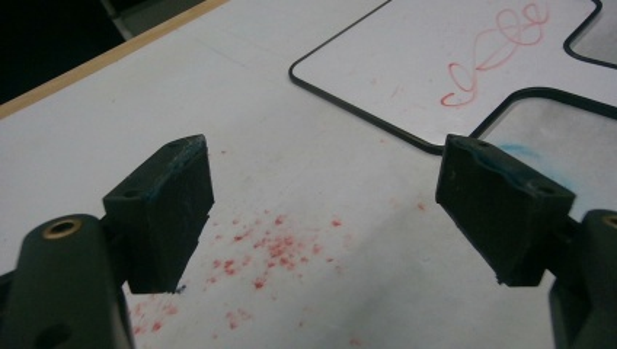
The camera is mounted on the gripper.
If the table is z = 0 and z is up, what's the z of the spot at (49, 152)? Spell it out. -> Zero centimetres
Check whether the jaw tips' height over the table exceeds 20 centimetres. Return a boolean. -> False
